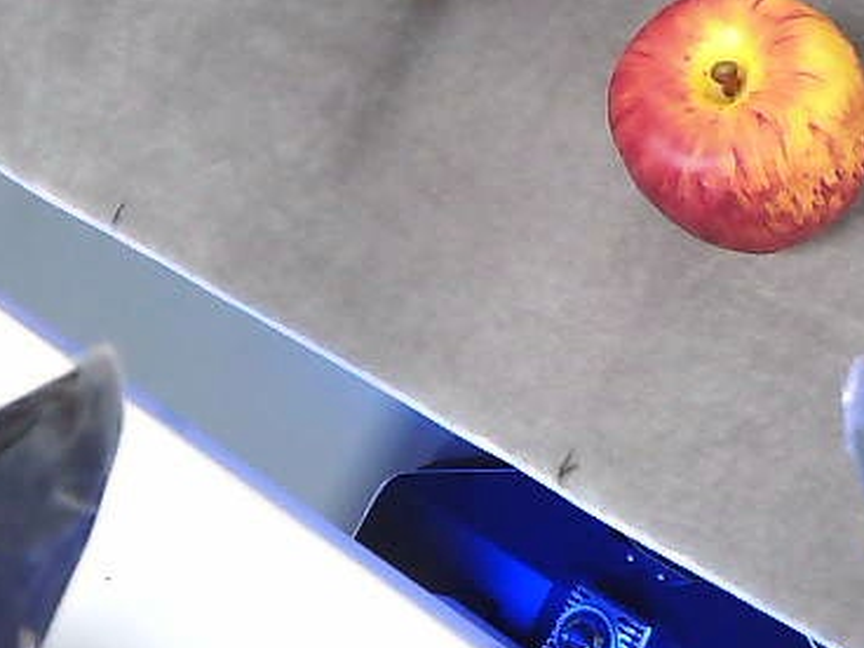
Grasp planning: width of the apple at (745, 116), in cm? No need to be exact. 7 cm
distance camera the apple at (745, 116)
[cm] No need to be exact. 27 cm
